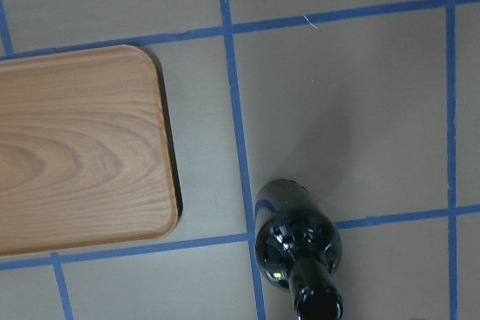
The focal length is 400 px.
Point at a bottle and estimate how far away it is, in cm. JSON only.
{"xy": [297, 240], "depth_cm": 30.7}
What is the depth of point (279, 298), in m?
0.504
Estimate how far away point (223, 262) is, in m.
0.493
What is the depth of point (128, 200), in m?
0.473
